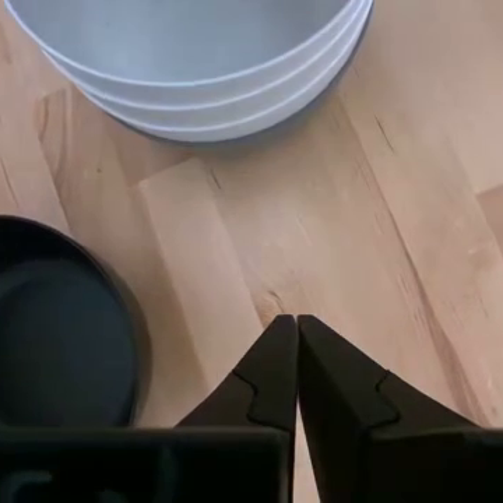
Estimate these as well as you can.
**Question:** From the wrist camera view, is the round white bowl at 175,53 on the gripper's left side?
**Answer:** yes

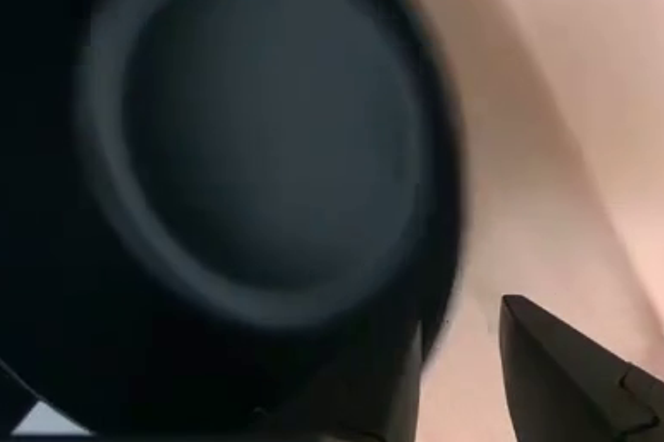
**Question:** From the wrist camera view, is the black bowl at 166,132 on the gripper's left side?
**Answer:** yes

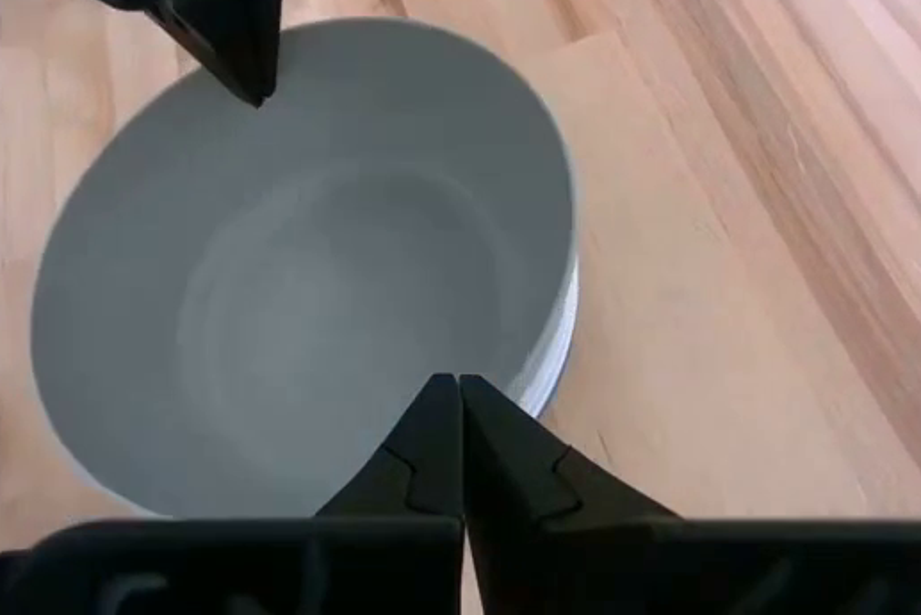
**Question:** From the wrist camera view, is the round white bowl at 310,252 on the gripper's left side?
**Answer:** yes

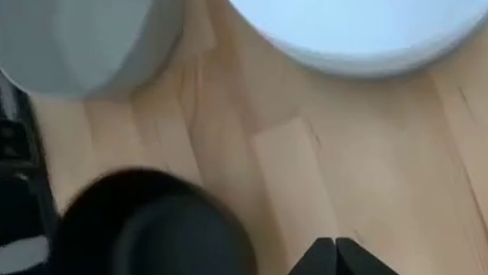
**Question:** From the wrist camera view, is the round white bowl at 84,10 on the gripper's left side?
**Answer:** yes

